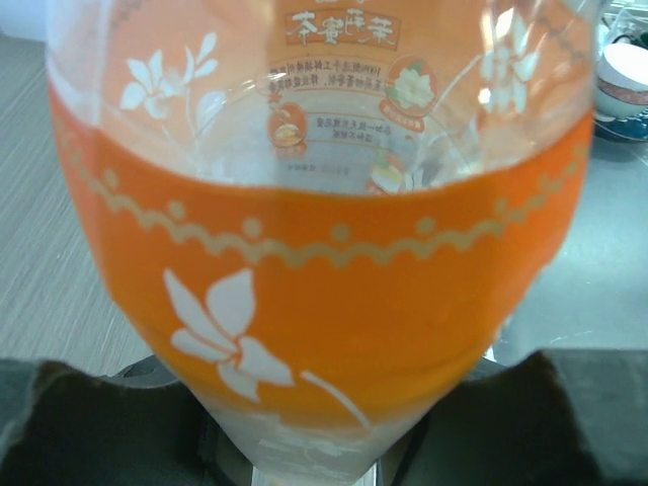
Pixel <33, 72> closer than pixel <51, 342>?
No.
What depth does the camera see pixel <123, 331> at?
40.9cm.
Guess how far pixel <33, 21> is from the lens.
71.0cm.
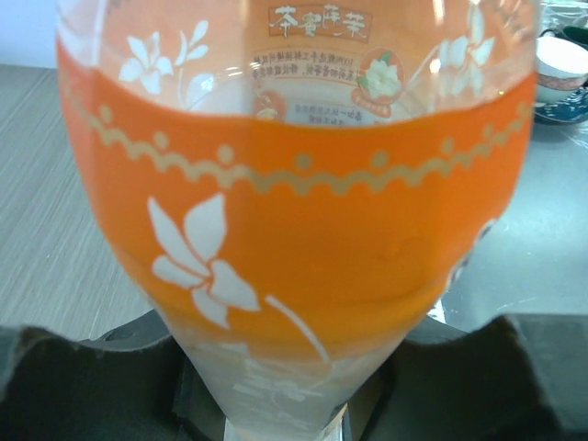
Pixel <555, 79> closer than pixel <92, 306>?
No.
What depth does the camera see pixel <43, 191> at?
51.8cm.
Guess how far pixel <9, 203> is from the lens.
50.1cm.
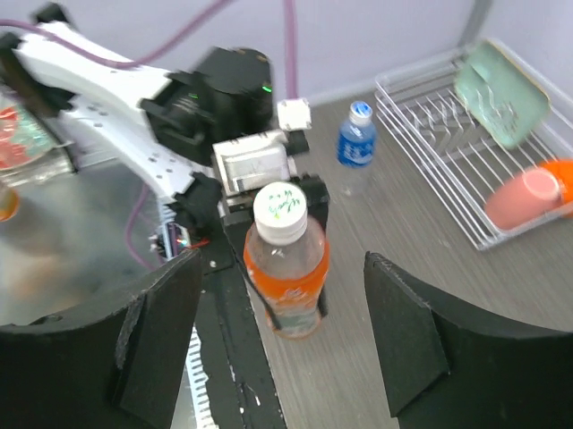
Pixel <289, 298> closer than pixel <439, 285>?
Yes.
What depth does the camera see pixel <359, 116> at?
54.8cm.
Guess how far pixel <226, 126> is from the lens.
30.0cm.
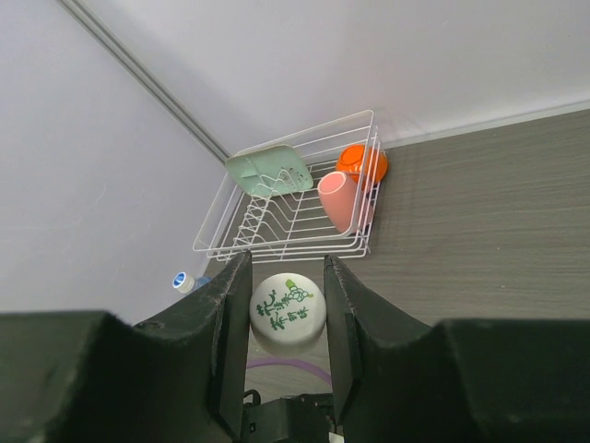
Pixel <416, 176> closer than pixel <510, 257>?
No.
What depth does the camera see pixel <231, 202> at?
104.6cm.
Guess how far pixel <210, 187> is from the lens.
105.4cm.
